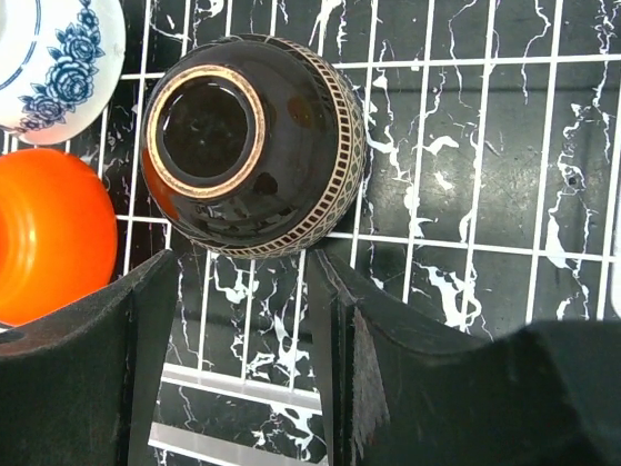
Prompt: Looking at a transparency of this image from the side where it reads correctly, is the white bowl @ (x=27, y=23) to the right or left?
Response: left

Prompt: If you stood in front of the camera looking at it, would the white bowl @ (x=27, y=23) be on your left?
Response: no

